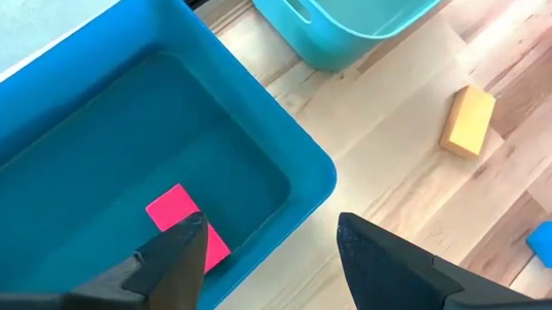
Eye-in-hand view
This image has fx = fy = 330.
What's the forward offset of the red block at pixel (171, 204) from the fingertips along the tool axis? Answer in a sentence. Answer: For the fingertips to be even with the red block at pixel (171, 204), the arm must advance 0.113m.
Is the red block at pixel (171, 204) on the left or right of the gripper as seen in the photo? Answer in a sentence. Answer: For alignment with the red block at pixel (171, 204), the direction of travel is left.
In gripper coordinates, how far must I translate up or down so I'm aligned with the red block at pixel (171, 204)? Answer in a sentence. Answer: The up/down move of the end effector in its own frame that lines it up with the red block at pixel (171, 204) is 0.045m down.
